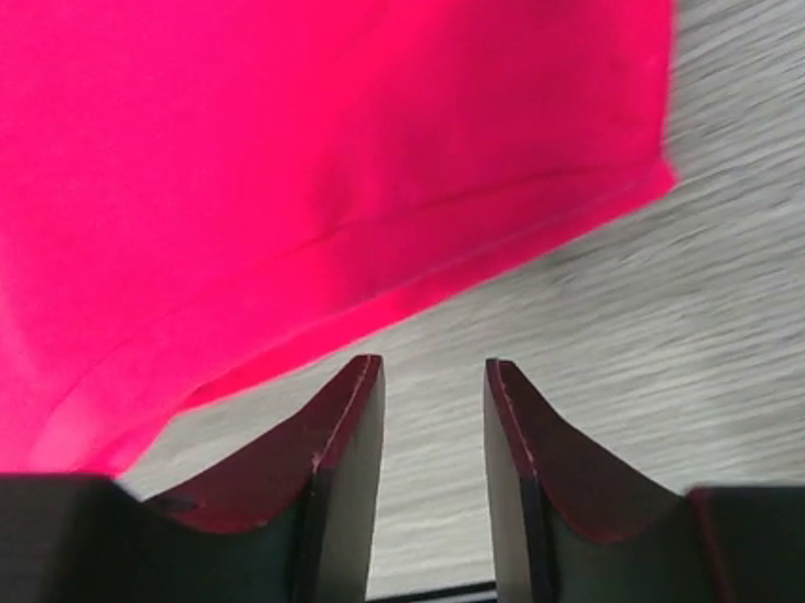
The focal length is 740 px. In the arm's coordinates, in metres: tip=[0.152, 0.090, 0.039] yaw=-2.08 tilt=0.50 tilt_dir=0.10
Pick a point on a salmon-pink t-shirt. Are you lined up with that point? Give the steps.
Salmon-pink t-shirt: at (203, 106)
Where the gripper would land: (469, 311)
Offset right in the image: about -0.058 m
Offset up in the image: about 0.045 m
Image right, in the arm's axes = (cos(yaw), sin(yaw)) = (cos(-2.08), sin(-2.08)) = (-0.487, -0.873)
Image up, in the arm's axes = (-sin(yaw), cos(yaw)) = (0.873, -0.487)
Move = offset right * image right + offset up * image up = -0.058 * (-0.487, -0.873) + 0.045 * (0.873, -0.487) = (0.068, 0.029) m
Goal = tip + move = (0.152, 0.090) + (0.068, 0.029) = (0.220, 0.119) m
Distance to move = sqrt(0.068^2 + 0.029^2) = 0.074 m
Lined up (within 0.02 m)? 0.074 >= 0.02, so no
